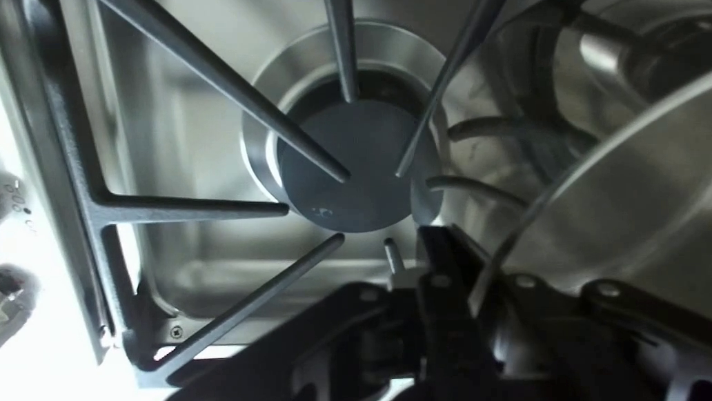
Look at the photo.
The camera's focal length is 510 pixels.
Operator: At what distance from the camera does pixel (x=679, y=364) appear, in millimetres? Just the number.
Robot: 103
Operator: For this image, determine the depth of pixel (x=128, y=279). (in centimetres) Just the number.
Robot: 27.2
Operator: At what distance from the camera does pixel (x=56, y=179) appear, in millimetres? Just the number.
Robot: 236
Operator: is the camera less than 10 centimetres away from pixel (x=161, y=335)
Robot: No.
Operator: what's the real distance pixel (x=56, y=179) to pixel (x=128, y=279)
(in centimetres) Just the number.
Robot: 6.6
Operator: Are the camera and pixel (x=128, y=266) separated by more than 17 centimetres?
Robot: Yes.
